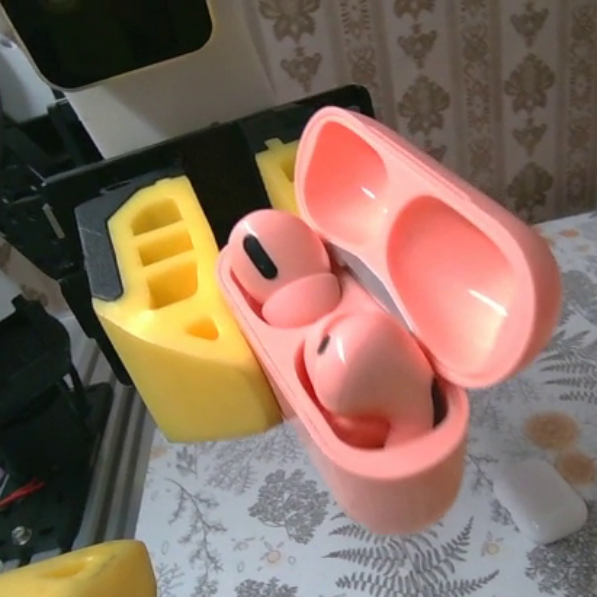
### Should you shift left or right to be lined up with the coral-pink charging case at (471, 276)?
right

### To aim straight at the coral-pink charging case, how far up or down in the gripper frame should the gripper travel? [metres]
0.048 up

